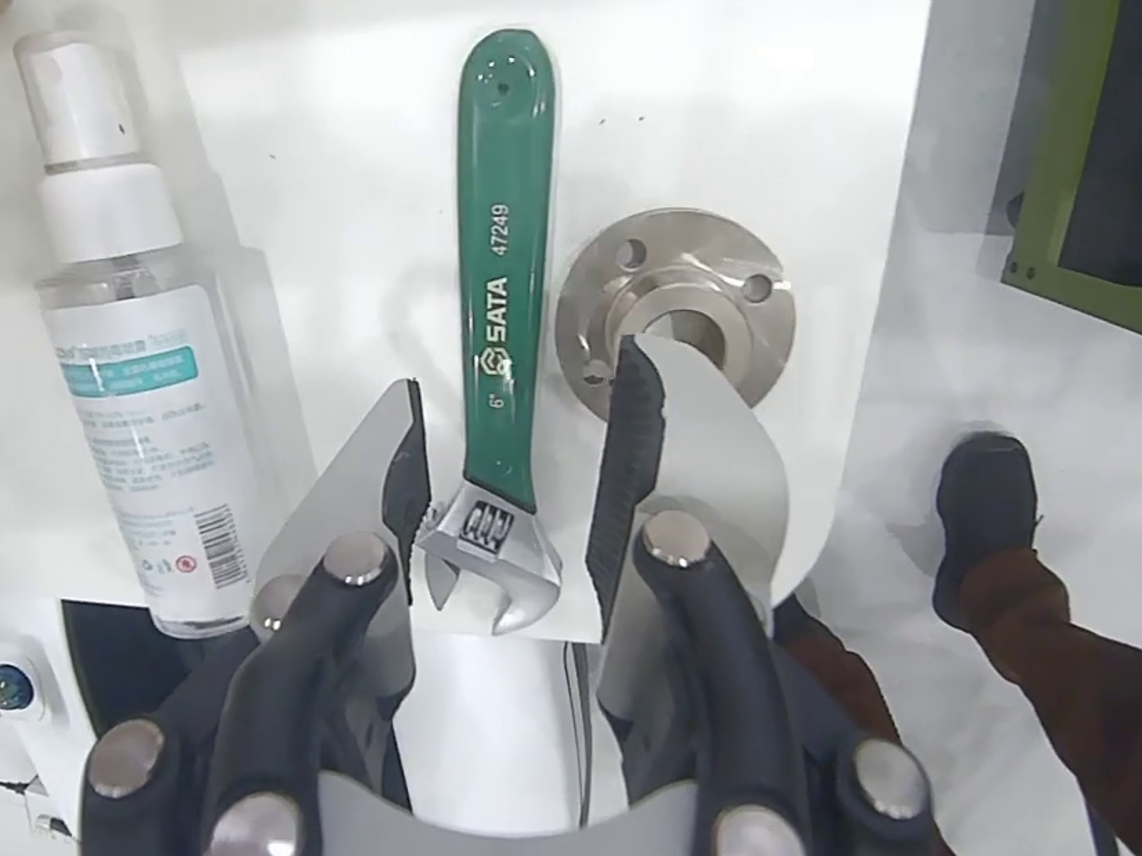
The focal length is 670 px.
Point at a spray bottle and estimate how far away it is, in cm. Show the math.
Pixel: (138, 322)
Opposite edges: (56, 357), (221, 304)
Apparent span = √((221 − 56)² + (357 − 304)²) = 173 px
Actual span ≈ 3.6 cm
Depth = focal length × actual span ÷ apparent span = 670 × 3.6 ÷ 173 = 13.9 cm
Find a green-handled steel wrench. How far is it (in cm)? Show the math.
Pixel: (488, 530)
Opposite edges: (482, 39), (490, 578)
Apparent span = √((490 − 482)² + (578 − 39)²) = 539 px
Actual span ≈ 13.3 cm
Depth = focal length × actual span ÷ apparent span = 670 × 13.3 ÷ 539 = 16.5 cm
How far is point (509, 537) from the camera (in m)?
0.179
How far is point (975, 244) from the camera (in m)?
0.730
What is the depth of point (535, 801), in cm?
60.7
